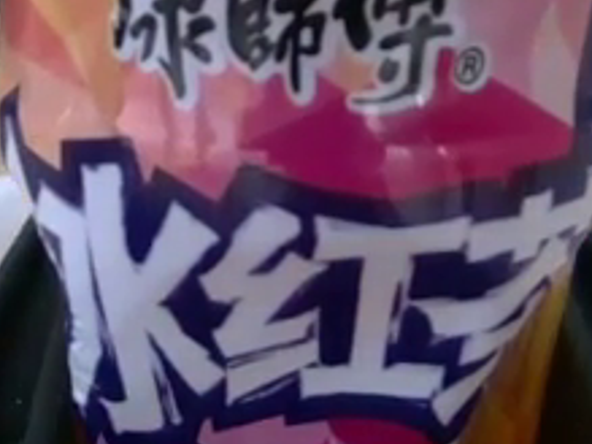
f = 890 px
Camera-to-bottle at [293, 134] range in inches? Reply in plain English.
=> Along the camera's viewing axis, the bottle at [293, 134] is 2.4 inches out.
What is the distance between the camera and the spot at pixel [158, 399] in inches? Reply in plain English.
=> Relative to the camera, the spot at pixel [158, 399] sits at a depth of 2.9 inches.
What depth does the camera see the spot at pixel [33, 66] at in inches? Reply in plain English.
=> In camera coordinates, the spot at pixel [33, 66] has a depth of 2.6 inches.
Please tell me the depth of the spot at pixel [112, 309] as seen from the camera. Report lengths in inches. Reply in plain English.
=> The spot at pixel [112, 309] sits 2.8 inches from the camera.
